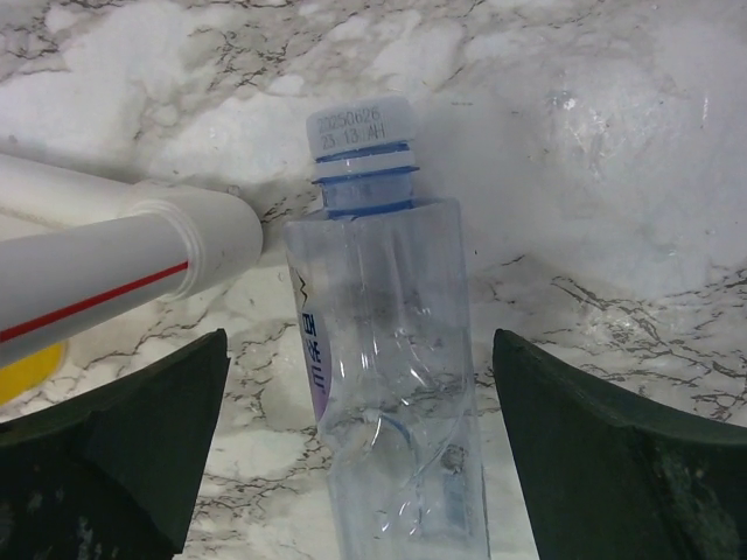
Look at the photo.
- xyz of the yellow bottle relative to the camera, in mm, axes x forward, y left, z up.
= 209, 165, -43
